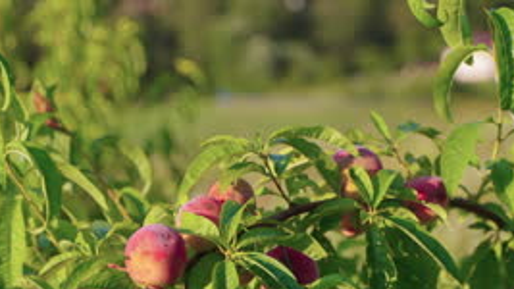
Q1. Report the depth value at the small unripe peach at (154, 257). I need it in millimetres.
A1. 1391 millimetres.

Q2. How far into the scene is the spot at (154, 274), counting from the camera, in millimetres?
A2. 1397 millimetres.

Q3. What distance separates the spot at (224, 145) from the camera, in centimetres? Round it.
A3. 156 centimetres.

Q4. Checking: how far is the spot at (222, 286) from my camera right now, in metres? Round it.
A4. 1.38 metres.

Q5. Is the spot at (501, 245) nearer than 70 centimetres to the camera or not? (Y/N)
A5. N.

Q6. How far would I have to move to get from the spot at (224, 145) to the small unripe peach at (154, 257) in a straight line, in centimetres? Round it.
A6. 22 centimetres.

